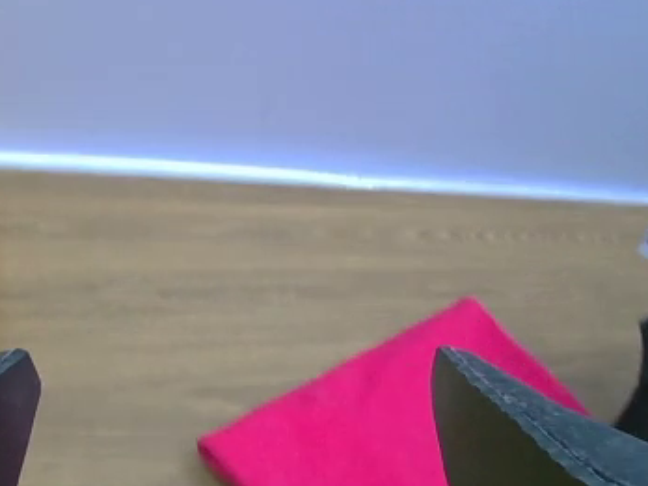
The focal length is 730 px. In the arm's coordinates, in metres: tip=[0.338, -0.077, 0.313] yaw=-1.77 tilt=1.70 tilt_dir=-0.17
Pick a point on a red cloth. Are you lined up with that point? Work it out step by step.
Red cloth: pixel (334, 464)
Spot straight below the gripper: below the picture
Gap right in the picture: about 0.115 m
Gap up in the picture: about 0.160 m
Picture right, in the arm's axes = (cos(yaw), sin(yaw)) = (cos(-1.77), sin(-1.77)) = (-0.198, -0.980)
Picture up, in the arm's axes = (-sin(yaw), cos(yaw)) = (0.980, -0.198)
Move = gap right * picture right + gap up * picture up = 0.115 * (-0.198, -0.980) + 0.160 * (0.980, -0.198) = (0.134, -0.144) m
New position = tip + move = (0.338, -0.077) + (0.134, -0.144) = (0.472, -0.221) m
Distance to move = sqrt(0.134^2 + (-0.144)^2) = 0.197 m
Lined up (within 0.02 m)? 0.197 >= 0.02, so no
